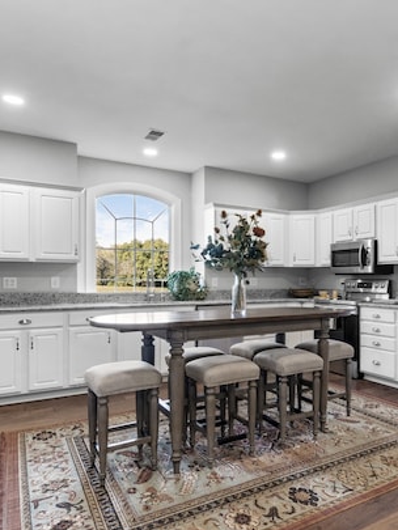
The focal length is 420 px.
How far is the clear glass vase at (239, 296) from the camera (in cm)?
316.6
